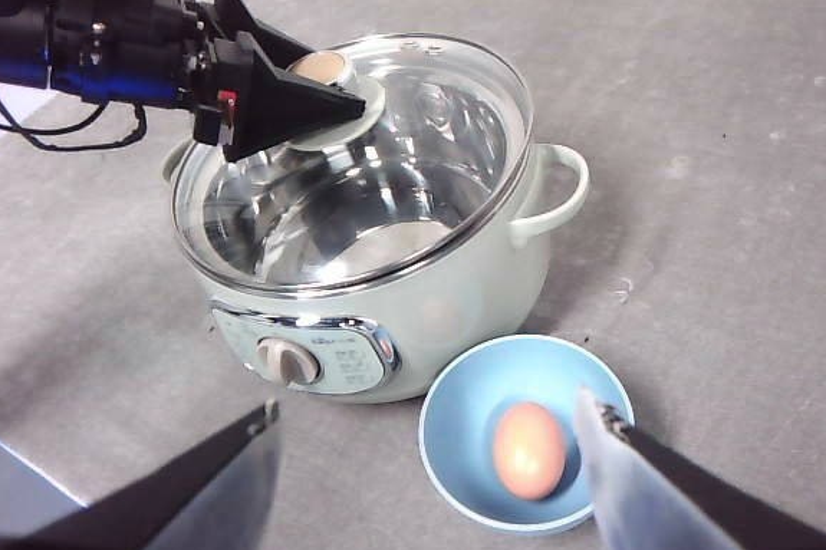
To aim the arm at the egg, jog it 55 mm to the right and 144 mm down.
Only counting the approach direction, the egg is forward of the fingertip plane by 195 mm.
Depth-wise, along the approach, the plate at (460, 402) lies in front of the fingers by 232 mm.
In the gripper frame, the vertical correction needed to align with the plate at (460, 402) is 135 mm down.
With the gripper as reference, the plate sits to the right.
